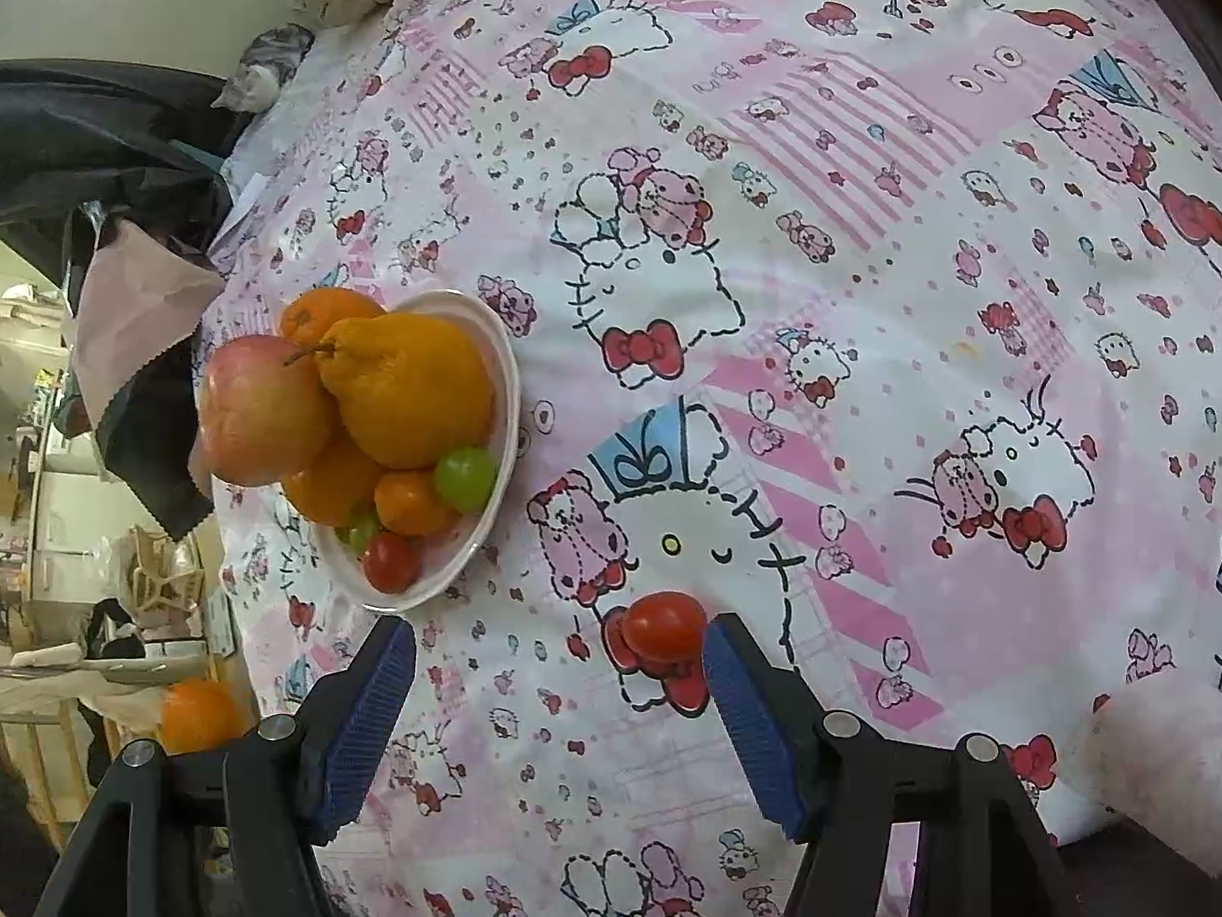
For the red tomato at <665, 623>, the width is 0.033 metres.
The z-distance from the camera to the white shallow plate is 0.270 metres.
The z-distance from the camera to the pink cartoon-print cloth is 0.168 metres.
